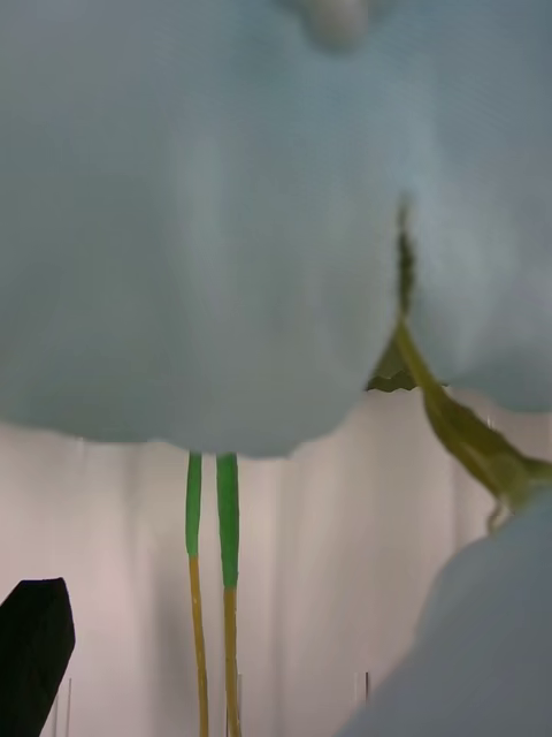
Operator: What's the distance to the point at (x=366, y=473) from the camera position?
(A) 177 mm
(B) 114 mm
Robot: (A)
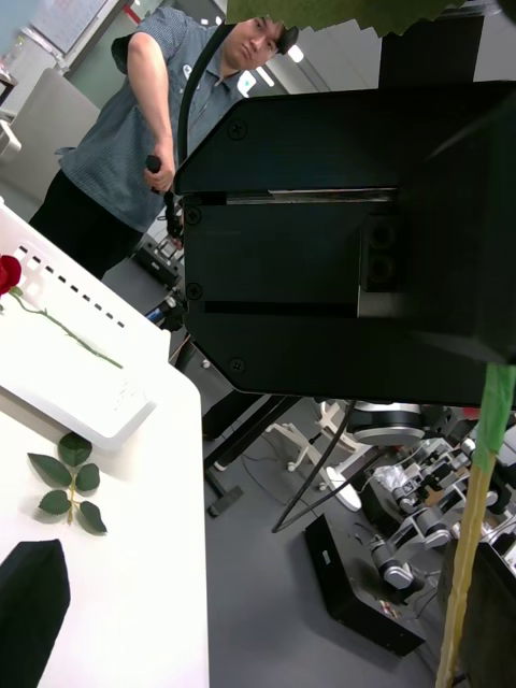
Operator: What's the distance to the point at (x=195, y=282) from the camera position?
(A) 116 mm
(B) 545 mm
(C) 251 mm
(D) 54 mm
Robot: (A)
